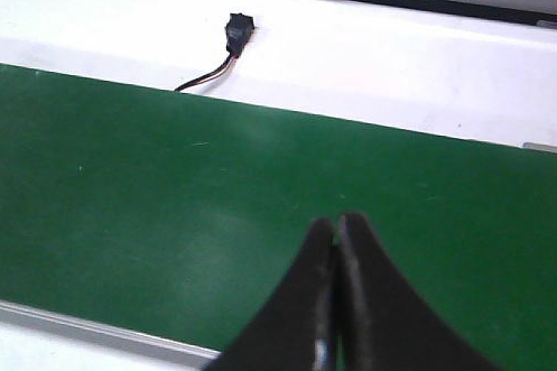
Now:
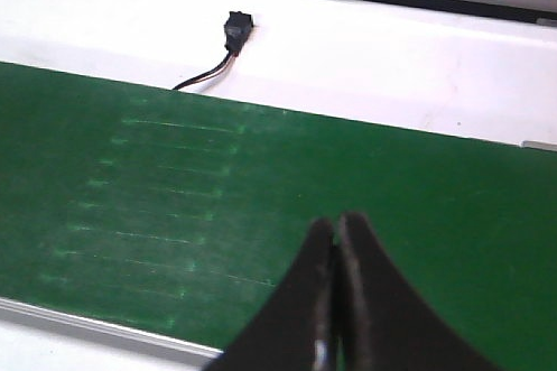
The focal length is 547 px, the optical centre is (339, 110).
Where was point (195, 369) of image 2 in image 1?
[195, 370]
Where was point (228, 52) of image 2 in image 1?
[229, 53]
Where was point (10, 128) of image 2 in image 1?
[12, 130]
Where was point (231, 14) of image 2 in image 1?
[232, 15]
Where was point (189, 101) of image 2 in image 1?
[191, 102]
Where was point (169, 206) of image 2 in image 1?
[171, 208]
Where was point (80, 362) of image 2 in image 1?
[81, 364]
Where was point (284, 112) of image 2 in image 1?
[284, 113]
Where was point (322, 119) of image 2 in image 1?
[323, 121]
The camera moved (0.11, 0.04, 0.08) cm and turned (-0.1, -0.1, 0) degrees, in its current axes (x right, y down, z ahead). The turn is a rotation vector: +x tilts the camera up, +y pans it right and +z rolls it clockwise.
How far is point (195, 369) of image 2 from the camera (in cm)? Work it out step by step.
In image 1: (195, 370)
Lens distortion: small
With the camera's turn undone = (195, 370) rotated by (0.1, 0.1, 0) degrees = (196, 369)
Parallax in x = 196 - 195 = 1 px, too small to triangulate
Estimated depth: about 32.6 cm
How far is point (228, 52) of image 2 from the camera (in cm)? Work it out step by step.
In image 1: (229, 53)
Lens distortion: small
With the camera's turn undone = (229, 53) rotated by (0.1, 0.1, 0) degrees = (230, 52)
Parallax in x = 230 - 228 = 2 px, too small to triangulate
Estimated depth: about 45.8 cm
